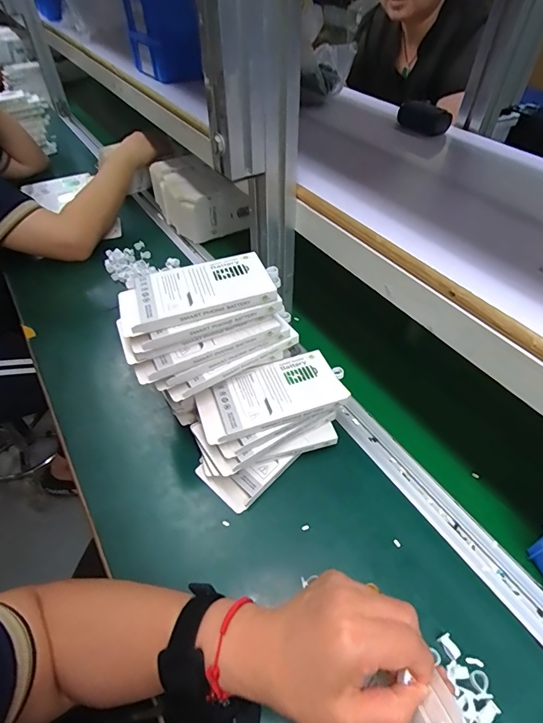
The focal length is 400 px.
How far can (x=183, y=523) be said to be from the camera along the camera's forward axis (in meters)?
0.416

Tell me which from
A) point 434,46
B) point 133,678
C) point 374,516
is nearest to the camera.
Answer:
point 133,678

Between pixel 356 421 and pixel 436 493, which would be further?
pixel 356 421

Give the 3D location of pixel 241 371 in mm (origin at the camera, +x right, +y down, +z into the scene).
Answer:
(-33, 11, 436)

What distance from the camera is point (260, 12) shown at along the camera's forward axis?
0.314m

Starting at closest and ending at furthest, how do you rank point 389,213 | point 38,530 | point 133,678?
point 133,678 < point 389,213 < point 38,530

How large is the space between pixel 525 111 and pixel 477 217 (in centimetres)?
221.9

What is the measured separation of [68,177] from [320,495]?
0.865 metres

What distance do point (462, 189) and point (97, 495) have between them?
0.625 m

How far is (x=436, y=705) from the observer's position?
0.246 meters

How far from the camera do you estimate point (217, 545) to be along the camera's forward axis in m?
0.408

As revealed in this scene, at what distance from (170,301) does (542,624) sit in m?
0.454

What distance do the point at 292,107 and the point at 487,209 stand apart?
361 mm

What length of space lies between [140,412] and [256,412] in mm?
182

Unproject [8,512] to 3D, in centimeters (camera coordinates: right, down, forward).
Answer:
(-71.9, 41.4, 109.6)

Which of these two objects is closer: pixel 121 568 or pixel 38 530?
pixel 121 568

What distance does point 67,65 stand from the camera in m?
1.208

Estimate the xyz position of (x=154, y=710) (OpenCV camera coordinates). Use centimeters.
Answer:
(-9.4, 27.9, 32.0)

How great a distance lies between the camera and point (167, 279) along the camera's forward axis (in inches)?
15.97

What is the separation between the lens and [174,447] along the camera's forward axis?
477 millimetres

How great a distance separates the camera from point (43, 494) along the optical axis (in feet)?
3.612

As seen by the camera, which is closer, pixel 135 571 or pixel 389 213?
pixel 135 571

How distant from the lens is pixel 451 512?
433mm
